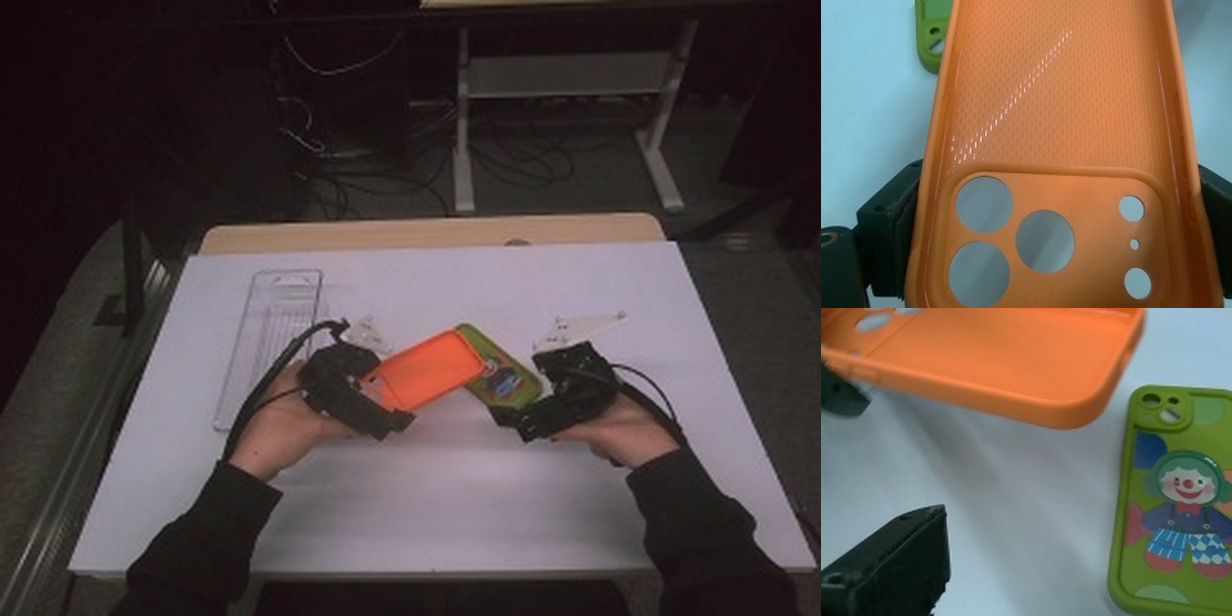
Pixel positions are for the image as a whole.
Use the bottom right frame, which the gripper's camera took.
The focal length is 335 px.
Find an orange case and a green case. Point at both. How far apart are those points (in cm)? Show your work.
Orange case: pixel (1000, 354), depth: about 14.1 cm
Green case: pixel (1188, 508), depth: about 18.0 cm
Difference in the image plane: about 11.4 cm
Depth difference = 18.0 - 14.1 = 3.9 cm
Distance = sqrt(difference in the image plane^2 + depth difference^2) = sqrt(11.4^2 + 3.9^2) = 12.0 cm
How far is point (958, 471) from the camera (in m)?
0.222
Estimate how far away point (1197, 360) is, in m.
0.257
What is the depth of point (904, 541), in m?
0.068
